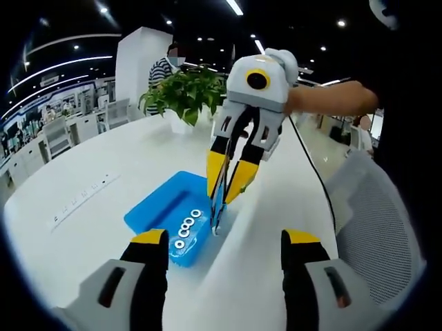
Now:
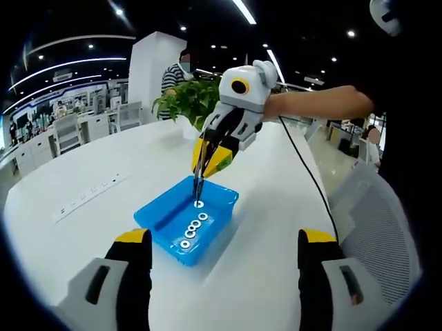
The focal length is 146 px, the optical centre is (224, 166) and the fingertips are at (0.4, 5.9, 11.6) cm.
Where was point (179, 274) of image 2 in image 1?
[176, 276]
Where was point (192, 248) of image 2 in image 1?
[187, 248]
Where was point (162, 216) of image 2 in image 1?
[154, 215]
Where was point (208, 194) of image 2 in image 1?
[199, 189]
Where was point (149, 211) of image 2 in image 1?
[141, 211]
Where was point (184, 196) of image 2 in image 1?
[176, 193]
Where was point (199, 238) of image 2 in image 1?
[194, 238]
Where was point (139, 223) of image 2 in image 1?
[129, 224]
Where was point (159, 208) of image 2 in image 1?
[150, 207]
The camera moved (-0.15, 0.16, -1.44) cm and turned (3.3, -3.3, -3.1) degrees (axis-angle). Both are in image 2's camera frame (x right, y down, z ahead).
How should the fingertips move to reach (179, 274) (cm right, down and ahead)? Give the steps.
In image 1: (176, 276)
Lens distortion: large, but it has little effect on this depth
Without the rotation = (176, 276) rotated by (-3.3, 3.3, 3.1) degrees = (177, 285)
Shift in y = 285 - 274 = 11 px
Pixels from centre = 285 - 166 = 119 px
Depth = (focal length * move down - pixels from centre * move ahead) / shift = (146 * 0.16 - 119 * (-1.44)) / 11 = (23.36 - (-171.36)) / 11 = 194.72 / 11 = 17.7 cm
Right of the camera: about -7.0 cm
Down from the camera: about 17.3 cm
From the fingertips = (right, down, depth) - fingertips = (-7.0, 17.3, 17.7) - (0.4, 5.9, 11.6) = (-7.4, 11.4, 6.1) cm
Would the fingertips close on that exact spot? no
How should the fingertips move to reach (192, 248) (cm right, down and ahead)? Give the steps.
In image 1: (187, 248)
Lens distortion: too large to triangulate
Estimated depth: about 16.6 cm
Right of the camera: about -4.2 cm
Down from the camera: about 10.8 cm
From the fingertips = (right, down, depth) - fingertips = (-4.2, 10.8, 16.6) - (0.4, 5.9, 11.6) = (-4.6, 4.9, 5.0) cm
Would the fingertips close on that exact spot? no
